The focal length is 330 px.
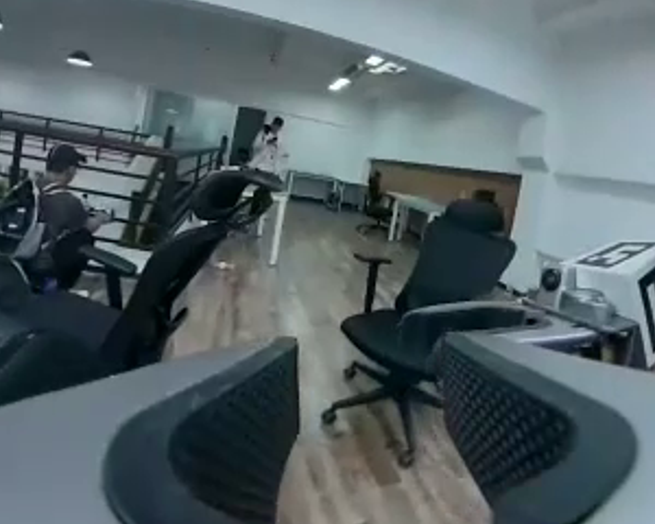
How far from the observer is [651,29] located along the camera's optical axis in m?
1.615

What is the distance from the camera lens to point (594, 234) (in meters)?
2.632

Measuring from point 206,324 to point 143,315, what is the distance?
134.8cm

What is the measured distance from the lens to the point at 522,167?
11.077ft

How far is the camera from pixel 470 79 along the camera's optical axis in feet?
8.144

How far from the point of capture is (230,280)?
279.4 cm

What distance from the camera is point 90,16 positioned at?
12.677 feet

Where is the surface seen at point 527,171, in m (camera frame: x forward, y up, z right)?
(3.326, 0.976, 2.327)

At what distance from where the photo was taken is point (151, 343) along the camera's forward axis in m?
0.895

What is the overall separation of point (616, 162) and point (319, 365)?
3046mm

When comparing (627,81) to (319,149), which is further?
(319,149)

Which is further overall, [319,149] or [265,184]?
[319,149]

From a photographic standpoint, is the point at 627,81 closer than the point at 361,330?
No

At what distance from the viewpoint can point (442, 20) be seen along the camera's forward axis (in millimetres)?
2259

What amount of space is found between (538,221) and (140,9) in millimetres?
6544

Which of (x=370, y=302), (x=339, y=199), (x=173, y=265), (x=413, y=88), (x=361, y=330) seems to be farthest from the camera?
(x=339, y=199)

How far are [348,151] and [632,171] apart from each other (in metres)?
4.504

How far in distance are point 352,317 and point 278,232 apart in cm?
187.8

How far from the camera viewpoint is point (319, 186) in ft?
19.814

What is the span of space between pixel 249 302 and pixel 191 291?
1.450 ft

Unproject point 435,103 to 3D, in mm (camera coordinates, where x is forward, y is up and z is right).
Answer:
(5001, 2676, 1847)

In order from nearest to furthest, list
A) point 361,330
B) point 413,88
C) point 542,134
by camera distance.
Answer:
point 361,330 < point 542,134 < point 413,88

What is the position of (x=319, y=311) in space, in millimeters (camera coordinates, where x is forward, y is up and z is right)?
(2565, -374, -60)
